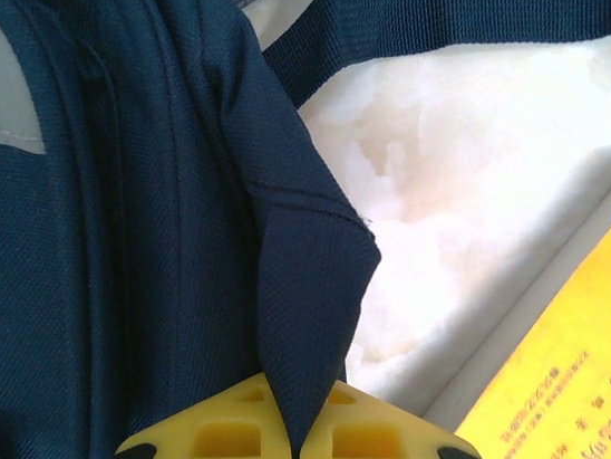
From the camera's point of view, which is nearer: the strap at (479, 7) or pixel (173, 420)? pixel (173, 420)
What is the depth value of pixel (192, 443)? In centimeters, please. roughly 6.5 cm
Figure out whether pixel (248, 69) or pixel (486, 105) is nearer the camera. pixel (248, 69)
If I'm looking through this camera, how far away is pixel (105, 418)? In centimeters, please. roughly 10.4 cm
Is pixel (327, 369) or pixel (132, 95) the nearer one? pixel (327, 369)
